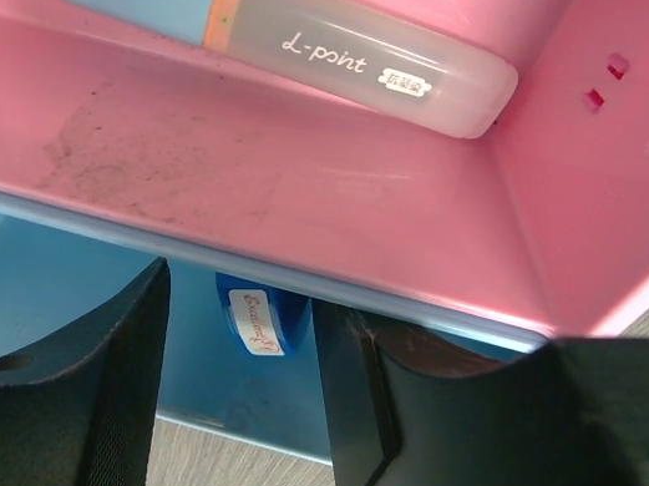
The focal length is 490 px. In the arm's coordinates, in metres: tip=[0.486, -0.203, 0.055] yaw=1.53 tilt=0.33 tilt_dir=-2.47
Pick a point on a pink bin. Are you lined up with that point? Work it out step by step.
Pink bin: pixel (8, 91)
Where the gripper would land: (245, 267)
Error right in the picture ≈ -0.057 m
Error up in the picture ≈ 0.056 m
Picture right, in the arm's axes = (cos(yaw), sin(yaw)) = (cos(1.53), sin(1.53)) = (0.041, 0.999)
Picture up, in the arm's axes = (-sin(yaw), cos(yaw)) = (-0.999, 0.041)
Move = error right × picture right + error up × picture up = -0.057 × (0.041, 0.999) + 0.056 × (-0.999, 0.041) = (-0.058, -0.055) m
Target = tip + move = (0.486, -0.203) + (-0.058, -0.055) = (0.428, -0.258) m
Distance to move = √((-0.058)² + (-0.055)²) = 0.080 m
Lined up (within 0.02 m)? 0.080 ≥ 0.02, so no
